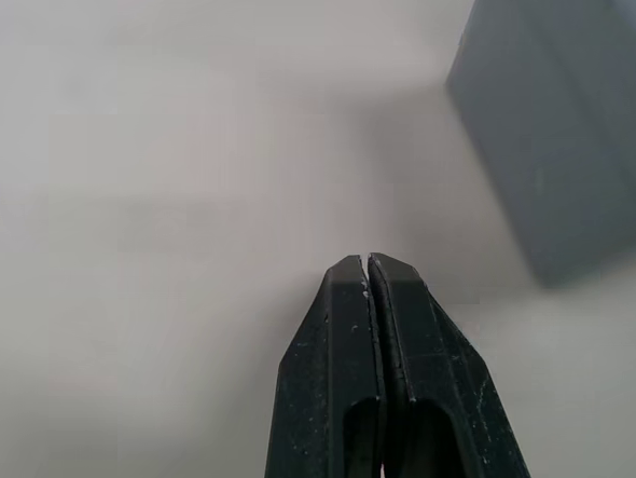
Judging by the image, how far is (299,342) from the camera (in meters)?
0.068

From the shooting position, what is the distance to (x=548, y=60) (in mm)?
94

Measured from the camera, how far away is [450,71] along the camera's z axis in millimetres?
134

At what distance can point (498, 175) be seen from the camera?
0.120 meters

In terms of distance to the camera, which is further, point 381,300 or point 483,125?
point 483,125

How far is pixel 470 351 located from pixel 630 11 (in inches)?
2.67

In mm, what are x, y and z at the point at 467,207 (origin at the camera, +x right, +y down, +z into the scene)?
(42, -9, 119)

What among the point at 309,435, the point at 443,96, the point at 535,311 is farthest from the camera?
the point at 443,96

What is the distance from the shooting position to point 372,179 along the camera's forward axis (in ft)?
0.398

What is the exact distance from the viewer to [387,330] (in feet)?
0.220

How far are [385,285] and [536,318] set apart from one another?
5.4 centimetres

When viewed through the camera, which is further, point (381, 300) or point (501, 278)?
point (501, 278)

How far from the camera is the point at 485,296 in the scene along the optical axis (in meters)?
0.107

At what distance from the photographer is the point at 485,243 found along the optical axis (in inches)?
4.50

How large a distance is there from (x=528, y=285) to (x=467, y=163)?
4.0 centimetres

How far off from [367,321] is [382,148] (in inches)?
2.81

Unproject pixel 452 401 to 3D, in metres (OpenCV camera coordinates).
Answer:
(0.018, 0.022, 0.056)

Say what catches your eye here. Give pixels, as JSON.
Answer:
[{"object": "box", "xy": [574, 117]}]
